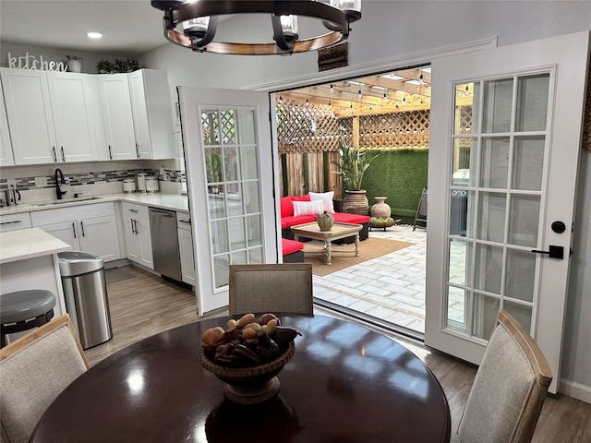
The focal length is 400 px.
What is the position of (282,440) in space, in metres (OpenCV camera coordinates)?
(-0.03, 0.55, 1.00)

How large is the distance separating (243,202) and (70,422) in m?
2.66

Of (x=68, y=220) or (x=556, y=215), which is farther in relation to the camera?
(x=68, y=220)

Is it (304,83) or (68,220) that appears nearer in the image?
(304,83)

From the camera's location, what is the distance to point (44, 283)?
101 inches

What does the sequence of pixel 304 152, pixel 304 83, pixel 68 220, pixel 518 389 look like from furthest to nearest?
pixel 304 152 > pixel 68 220 > pixel 304 83 > pixel 518 389

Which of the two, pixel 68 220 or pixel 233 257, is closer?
pixel 233 257

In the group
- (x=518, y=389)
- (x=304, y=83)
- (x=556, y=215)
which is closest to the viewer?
(x=518, y=389)

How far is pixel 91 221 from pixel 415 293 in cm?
370

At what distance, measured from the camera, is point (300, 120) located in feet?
23.9

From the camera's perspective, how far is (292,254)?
4.53 meters

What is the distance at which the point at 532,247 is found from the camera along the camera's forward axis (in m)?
2.21

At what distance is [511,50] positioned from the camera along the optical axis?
6.86ft

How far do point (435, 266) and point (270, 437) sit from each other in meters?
1.88

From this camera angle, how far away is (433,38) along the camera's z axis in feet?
8.03

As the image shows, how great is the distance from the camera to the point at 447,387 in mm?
2348

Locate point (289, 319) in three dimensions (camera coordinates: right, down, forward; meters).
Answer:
(-0.03, 0.42, 1.71)

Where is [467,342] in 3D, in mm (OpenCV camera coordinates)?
(1081, 762, 2508)

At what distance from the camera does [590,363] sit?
2170 millimetres

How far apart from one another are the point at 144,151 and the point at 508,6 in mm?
4035

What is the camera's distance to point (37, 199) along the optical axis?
4.86 meters

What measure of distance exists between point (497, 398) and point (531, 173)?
1.46 metres

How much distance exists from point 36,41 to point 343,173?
5013 mm
